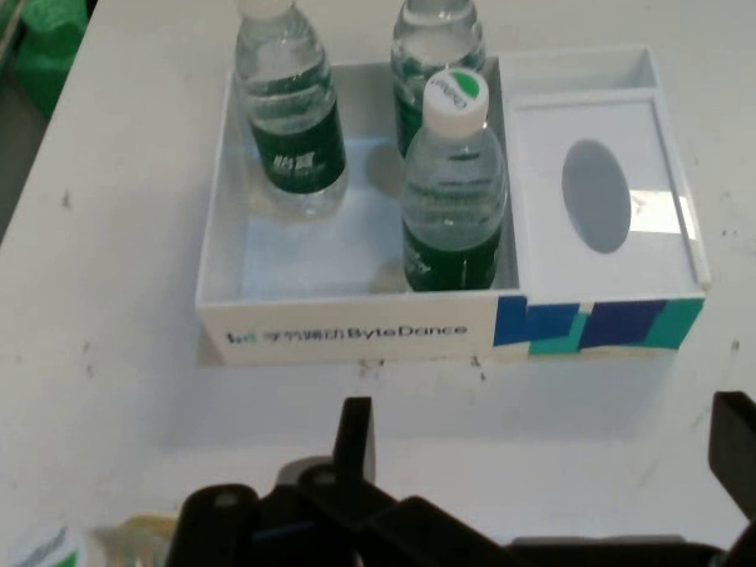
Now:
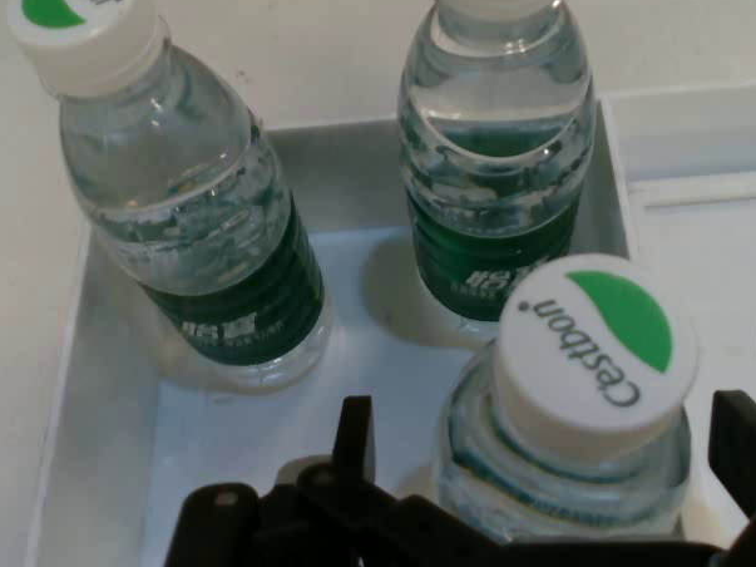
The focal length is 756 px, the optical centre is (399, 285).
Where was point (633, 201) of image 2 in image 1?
[509, 106]
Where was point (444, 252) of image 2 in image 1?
[411, 126]
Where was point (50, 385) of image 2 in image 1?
[181, 215]
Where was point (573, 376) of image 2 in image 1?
[443, 101]
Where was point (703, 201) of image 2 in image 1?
[545, 108]
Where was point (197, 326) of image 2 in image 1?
[283, 159]
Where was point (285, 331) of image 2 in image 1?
[325, 172]
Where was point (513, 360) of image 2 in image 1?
[424, 97]
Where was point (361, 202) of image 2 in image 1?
[368, 119]
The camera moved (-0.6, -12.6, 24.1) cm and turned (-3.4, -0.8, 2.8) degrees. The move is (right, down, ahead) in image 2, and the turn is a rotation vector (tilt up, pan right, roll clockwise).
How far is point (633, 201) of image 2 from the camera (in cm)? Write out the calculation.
Match in image 1: (509, 106)
Lens distortion: small
Without the rotation = (509, 106) rotated by (3.4, 0.8, -2.8) degrees = (512, 52)
Disparity in y = 52 - 201 = -149 px
Pixels from centre = 52 - 285 = -233 px
Depth = (focal length * move down - pixels from centre * move ahead) / disparity = (756 * (-12.6) - (-233) * 24.1) / (-149) = (-9525.6 - (-5615.3)) / (-149) = -3910.3 / (-149) = 26.2 cm
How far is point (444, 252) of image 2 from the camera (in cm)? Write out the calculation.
Match in image 1: (411, 126)
Lens distortion: small
Without the rotation = (411, 126) rotated by (3.4, 0.8, -2.8) degrees = (413, 78)
Disparity in y = 78 - 252 = -174 px
Pixels from centre = 78 - 285 = -207 px
Depth = (focal length * move down - pixels from centre * move ahead) / disparity = (756 * (-12.6) - (-207) * 24.1) / (-174) = (-9525.6 - (-4988.7)) / (-174) = -4536.9 / (-174) = 26.1 cm
